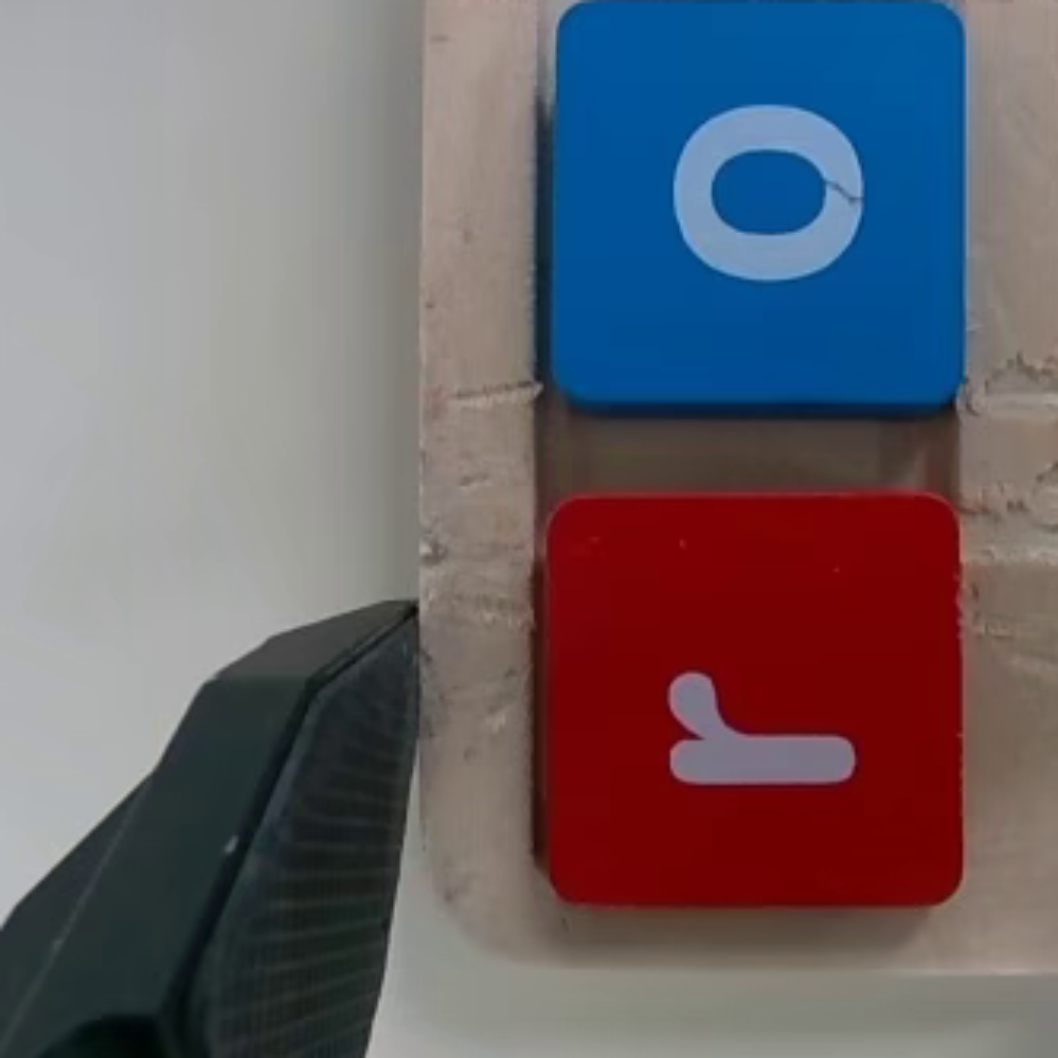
To slide the blue square plastic-looking block at (757,243) toward the centre of the photo, which side of it should I push, left or right?
Right.
If the red block at (751,649) were knocked straight sideways toward the closer of the photo's left and right edges, which edge would it head for, left or right?
Right.
